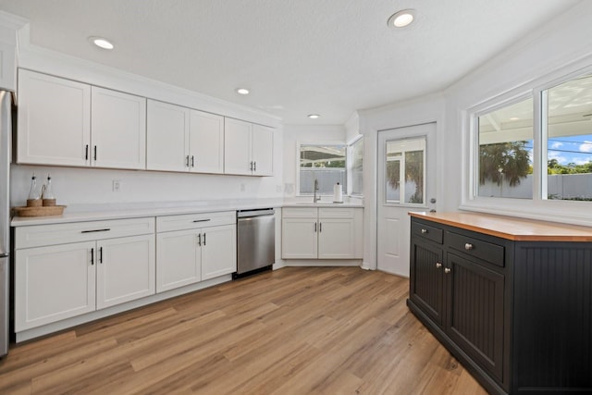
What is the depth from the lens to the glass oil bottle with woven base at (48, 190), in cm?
245.1
